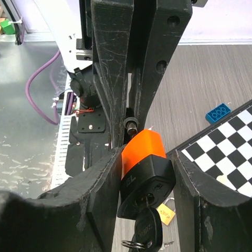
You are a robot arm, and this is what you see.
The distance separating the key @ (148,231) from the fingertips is 5.0 centimeters.
